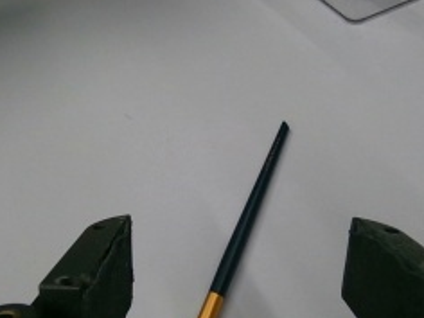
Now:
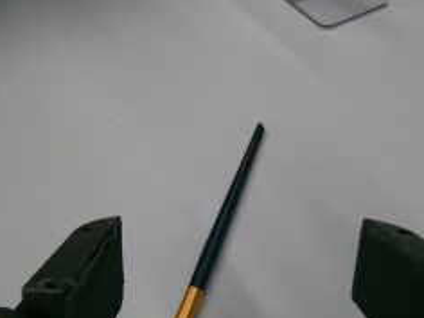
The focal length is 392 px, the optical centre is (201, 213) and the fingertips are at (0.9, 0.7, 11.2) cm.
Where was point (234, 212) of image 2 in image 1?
[257, 214]
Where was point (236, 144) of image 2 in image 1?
[259, 143]
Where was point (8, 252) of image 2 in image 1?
[24, 249]
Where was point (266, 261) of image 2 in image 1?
[290, 267]
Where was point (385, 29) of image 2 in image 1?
[417, 23]
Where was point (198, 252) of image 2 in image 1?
[219, 256]
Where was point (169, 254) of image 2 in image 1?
[189, 257]
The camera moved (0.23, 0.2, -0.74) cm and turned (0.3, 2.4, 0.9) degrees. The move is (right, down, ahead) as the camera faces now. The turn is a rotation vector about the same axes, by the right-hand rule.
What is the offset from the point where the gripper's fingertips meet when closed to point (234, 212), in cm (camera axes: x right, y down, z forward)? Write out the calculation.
In image 1: (257, 214)
Lens distortion: small
With the camera's turn undone = (257, 214) rotated by (-0.3, -2.4, -0.9) degrees = (240, 215)
Parallax in x = 240 - 234 = 6 px, too small to triangulate
Depth by eye: about 20.4 cm
Right of the camera = (x - centre x) * depth / focal length = (234 - 201) * 20.4 / 392 = 1.7 cm
Down from the camera = (y - centre y) * depth / focal length = (212 - 213) * 20.4 / 392 = -0.1 cm
Offset = (right, down, depth) - fingertips = (1.7, -0.1, 20.4) - (0.9, 0.7, 11.2) = (0.8, -0.8, 9.2) cm
If I closed now, would that point be between the fingertips? no
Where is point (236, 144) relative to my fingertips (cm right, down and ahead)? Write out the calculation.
In image 1: (259, 143)
Lens distortion: small
With the camera's turn undone = (259, 143) rotated by (-0.3, -2.4, -0.9) degrees = (241, 145)
Parallax in x = 241 - 236 = 5 px, too small to triangulate
Depth by eye: about 22.9 cm
Right of the camera = (x - centre x) * depth / focal length = (236 - 201) * 22.9 / 392 = 2.0 cm
Down from the camera = (y - centre y) * depth / focal length = (144 - 213) * 22.9 / 392 = -4.0 cm
Offset = (right, down, depth) - fingertips = (2.0, -4.0, 22.9) - (0.9, 0.7, 11.2) = (1.1, -4.7, 11.7) cm
If I closed now, would that point be between the fingertips? no
